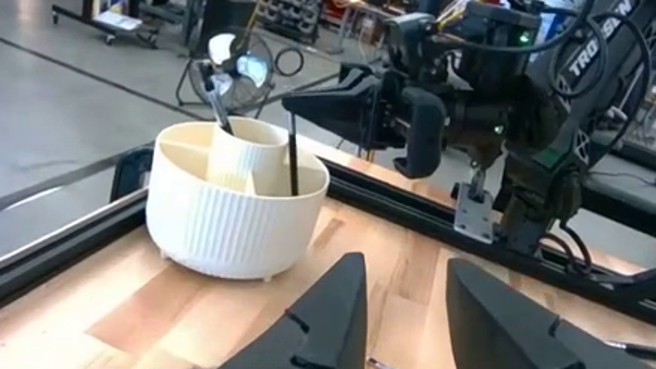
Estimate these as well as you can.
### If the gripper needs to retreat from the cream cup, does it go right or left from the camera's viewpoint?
right

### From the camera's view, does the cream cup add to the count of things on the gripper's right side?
no

